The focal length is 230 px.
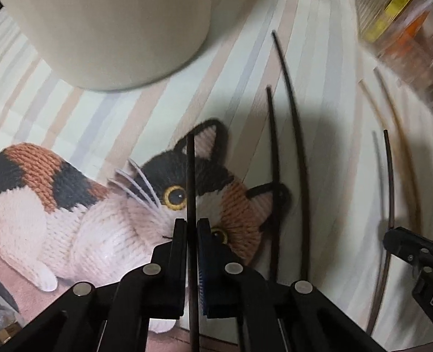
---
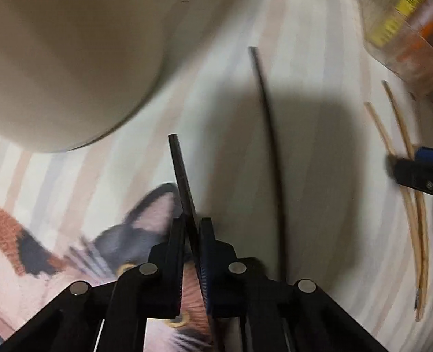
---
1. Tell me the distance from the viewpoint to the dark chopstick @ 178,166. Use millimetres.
The dark chopstick @ 178,166 sits 134 millimetres from the camera.
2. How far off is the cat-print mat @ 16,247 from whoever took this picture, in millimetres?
From the viewpoint of this photo, the cat-print mat @ 16,247 is 112 millimetres away.
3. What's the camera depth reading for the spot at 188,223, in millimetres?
The camera is separated from the spot at 188,223 by 127 millimetres.
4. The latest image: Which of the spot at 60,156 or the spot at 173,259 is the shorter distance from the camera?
The spot at 60,156 and the spot at 173,259 differ in depth, and the closer of them is the spot at 173,259.
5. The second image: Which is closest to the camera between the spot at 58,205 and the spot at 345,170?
The spot at 58,205 and the spot at 345,170 differ in depth, and the closer of them is the spot at 58,205.
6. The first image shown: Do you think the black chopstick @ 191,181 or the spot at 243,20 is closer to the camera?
Of the black chopstick @ 191,181 and the spot at 243,20, the lower depth value goes to the black chopstick @ 191,181.
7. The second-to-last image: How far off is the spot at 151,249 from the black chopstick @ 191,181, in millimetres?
Straight-line distance, the black chopstick @ 191,181 to the spot at 151,249: 57 millimetres.
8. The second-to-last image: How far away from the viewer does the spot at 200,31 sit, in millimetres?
The spot at 200,31 appears at a camera distance of 149 millimetres.
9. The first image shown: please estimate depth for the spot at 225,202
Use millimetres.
The camera is separated from the spot at 225,202 by 156 millimetres.
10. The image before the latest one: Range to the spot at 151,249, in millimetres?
The range from the camera to the spot at 151,249 is 144 millimetres.
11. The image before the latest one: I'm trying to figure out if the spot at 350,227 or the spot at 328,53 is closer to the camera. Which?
Of the spot at 350,227 and the spot at 328,53, the lower depth value goes to the spot at 350,227.
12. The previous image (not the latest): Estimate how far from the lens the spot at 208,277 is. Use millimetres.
Relative to the camera, the spot at 208,277 sits at a depth of 75 millimetres.
